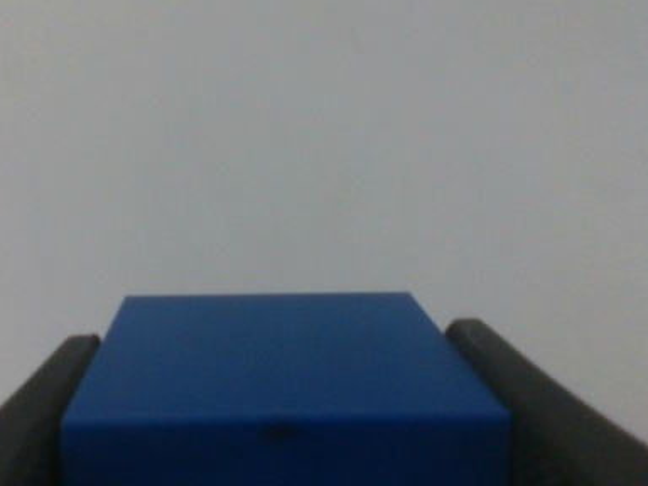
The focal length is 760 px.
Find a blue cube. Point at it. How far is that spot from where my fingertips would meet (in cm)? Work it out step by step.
Where the fingertips would meet: at (281, 395), depth ≈ 11.9 cm
Blue cube: at (265, 397), depth ≈ 9.9 cm
Ahead = object depth - fingertip depth = 9.9 - 11.9 = -2.0 cm
Right of the fingertips ≈ -0.3 cm
Down from the fingertips ≈ -0.5 cm
Total distance = √(ahead² + right² + down²) = √((-2.0)² + (-0.3)² + (-0.5)²) = 2.1 cm
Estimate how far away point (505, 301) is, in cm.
26.8
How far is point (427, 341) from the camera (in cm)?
12.0
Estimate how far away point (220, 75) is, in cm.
25.3
